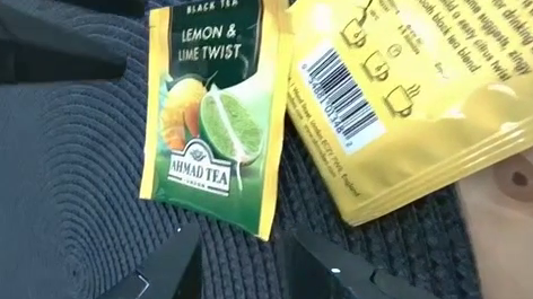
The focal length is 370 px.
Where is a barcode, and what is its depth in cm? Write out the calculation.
Pixel: (358, 126)
Edge pixels: (323, 109), (357, 87)
Size in the image = √((357 − 323)² + (109 − 87)²) = 40 px
Actual size ≈ 1.0 cm
Distance = focal length × actual size ÷ size in the image = 370 × 1.0 ÷ 40 = 9.2 cm
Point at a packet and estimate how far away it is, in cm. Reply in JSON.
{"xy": [220, 37], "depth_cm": 12.1}
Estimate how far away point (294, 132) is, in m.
0.113
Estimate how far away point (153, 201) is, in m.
0.158
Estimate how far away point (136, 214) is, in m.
0.166
